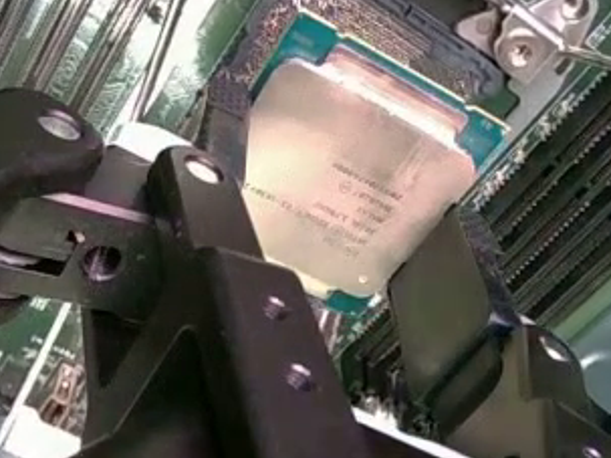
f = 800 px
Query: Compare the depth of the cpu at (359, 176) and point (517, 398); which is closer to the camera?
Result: point (517, 398)
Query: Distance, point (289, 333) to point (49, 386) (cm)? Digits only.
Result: 15.5
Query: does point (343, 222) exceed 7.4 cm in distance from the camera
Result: Yes
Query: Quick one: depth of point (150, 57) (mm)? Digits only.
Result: 167
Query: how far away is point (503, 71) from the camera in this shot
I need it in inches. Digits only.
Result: 6.6
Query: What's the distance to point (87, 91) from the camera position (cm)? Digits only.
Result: 17.0
